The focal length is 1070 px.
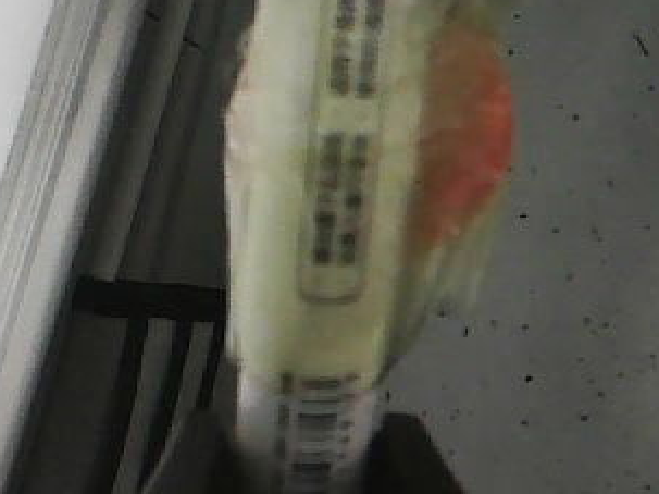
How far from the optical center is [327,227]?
0.329 ft

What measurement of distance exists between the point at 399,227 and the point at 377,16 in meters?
0.02

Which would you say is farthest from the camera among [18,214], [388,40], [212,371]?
[212,371]

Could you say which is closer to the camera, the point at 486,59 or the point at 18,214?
the point at 486,59

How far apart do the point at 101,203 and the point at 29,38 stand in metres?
0.05

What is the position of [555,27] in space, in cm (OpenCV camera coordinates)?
(22.4, -21.8, 106.1)

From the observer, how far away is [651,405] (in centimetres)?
100.9

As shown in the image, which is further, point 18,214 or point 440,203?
point 18,214

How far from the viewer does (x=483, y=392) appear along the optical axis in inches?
41.27

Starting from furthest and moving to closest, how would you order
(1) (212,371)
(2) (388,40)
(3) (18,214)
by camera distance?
(1) (212,371)
(3) (18,214)
(2) (388,40)

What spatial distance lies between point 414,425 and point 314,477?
0.038 feet

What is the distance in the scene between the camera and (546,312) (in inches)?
40.94

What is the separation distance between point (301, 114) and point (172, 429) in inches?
14.37

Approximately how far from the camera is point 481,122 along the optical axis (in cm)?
10.9

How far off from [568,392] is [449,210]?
952 mm

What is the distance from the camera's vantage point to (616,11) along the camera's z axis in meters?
1.05

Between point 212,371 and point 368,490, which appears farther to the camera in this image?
point 212,371

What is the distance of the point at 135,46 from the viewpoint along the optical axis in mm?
260

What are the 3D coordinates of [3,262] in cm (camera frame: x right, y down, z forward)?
(-7.5, 0.3, 24.5)

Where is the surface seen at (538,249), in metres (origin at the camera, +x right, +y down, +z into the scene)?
(0.202, 0.002, 1.047)

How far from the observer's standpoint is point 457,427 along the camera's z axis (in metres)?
1.05

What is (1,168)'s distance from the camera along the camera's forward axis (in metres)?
0.24

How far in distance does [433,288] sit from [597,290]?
3.109 feet
